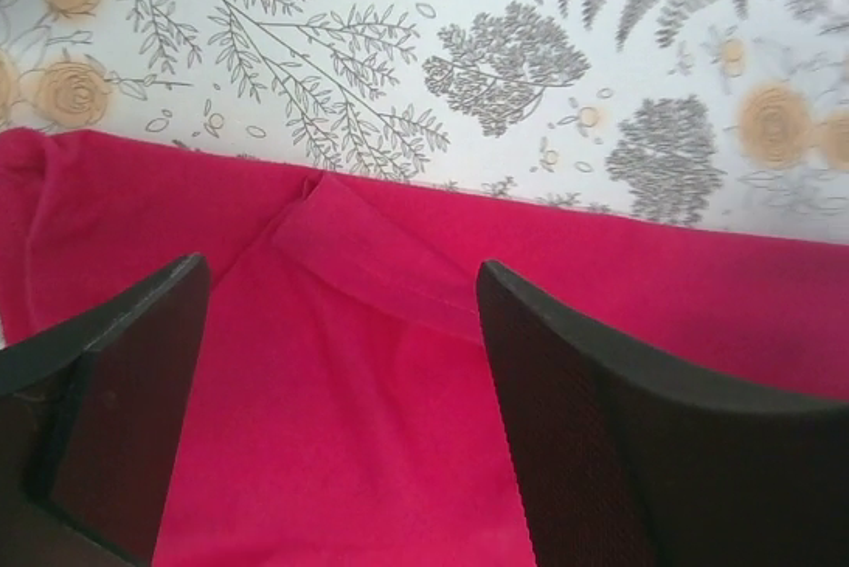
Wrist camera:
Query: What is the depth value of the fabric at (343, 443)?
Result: around 248 millimeters
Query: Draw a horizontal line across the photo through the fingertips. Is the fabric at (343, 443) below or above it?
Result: below
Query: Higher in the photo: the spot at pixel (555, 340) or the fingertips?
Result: the fingertips
